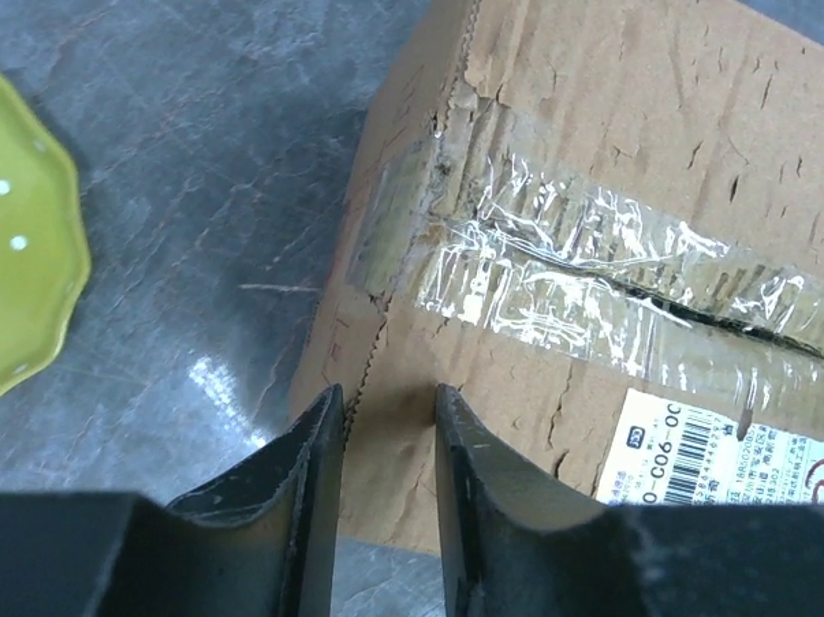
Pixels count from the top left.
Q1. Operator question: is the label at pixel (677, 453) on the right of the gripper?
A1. Yes.

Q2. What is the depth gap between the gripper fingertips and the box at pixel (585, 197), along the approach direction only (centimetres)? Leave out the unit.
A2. 5.4

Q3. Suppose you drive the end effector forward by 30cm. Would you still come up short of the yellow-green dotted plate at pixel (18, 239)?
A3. No.

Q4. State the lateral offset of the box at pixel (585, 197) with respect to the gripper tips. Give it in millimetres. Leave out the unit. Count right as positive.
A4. 60

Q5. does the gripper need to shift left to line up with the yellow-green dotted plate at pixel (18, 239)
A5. Yes.

